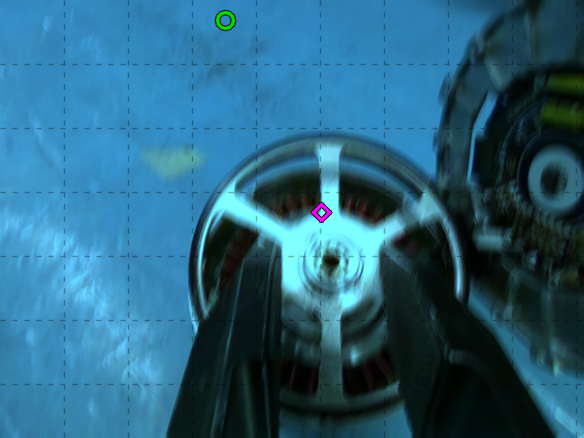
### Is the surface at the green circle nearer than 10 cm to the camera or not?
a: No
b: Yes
a: No

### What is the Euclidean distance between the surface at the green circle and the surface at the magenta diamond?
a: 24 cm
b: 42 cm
a: 24 cm

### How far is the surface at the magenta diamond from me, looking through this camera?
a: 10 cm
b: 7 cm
a: 10 cm

